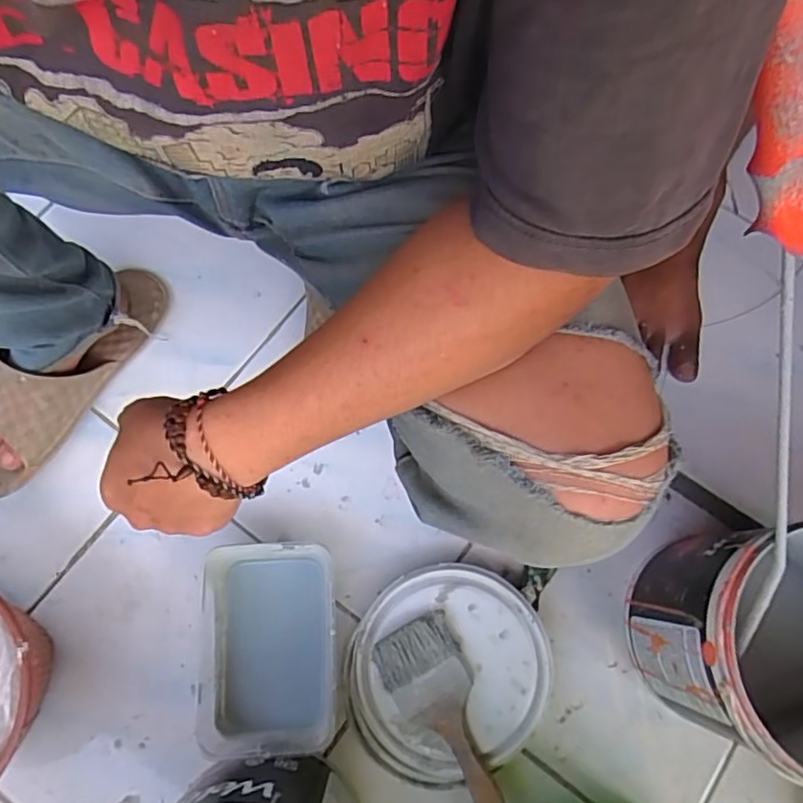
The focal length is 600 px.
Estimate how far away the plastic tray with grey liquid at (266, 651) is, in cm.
54.0
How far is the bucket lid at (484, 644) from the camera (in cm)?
53.6
